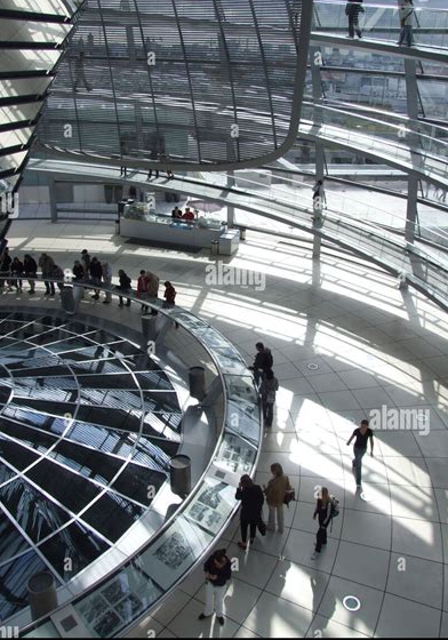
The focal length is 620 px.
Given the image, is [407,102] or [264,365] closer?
[264,365]

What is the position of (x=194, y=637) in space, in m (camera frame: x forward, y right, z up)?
(9.77, -0.45, -4.92)

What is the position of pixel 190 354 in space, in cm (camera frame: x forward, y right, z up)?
(1931, -105, -108)

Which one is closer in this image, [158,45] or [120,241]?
[158,45]

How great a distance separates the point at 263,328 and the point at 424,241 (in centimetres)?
694

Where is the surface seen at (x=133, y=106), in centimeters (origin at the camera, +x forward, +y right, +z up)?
(2228, -329, 773)

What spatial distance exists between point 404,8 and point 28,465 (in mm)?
15112

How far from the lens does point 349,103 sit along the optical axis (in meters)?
22.8

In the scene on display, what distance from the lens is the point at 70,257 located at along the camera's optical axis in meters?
26.1

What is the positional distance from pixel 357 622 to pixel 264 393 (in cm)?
607

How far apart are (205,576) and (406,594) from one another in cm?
340

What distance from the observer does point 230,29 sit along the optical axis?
60.0 feet

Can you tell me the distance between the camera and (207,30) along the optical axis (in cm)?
1880

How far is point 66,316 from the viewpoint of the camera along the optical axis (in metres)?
21.0

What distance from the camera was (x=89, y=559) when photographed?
37.3 ft

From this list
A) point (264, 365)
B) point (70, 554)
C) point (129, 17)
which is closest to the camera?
point (70, 554)

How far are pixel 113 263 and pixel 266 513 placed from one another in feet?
51.8

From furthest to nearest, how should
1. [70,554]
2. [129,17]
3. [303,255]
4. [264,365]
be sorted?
[303,255] → [129,17] → [264,365] → [70,554]

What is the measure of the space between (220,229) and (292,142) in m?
8.87

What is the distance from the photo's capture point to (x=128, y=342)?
19.4 m

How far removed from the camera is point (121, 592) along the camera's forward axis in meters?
9.55

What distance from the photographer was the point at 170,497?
1300cm
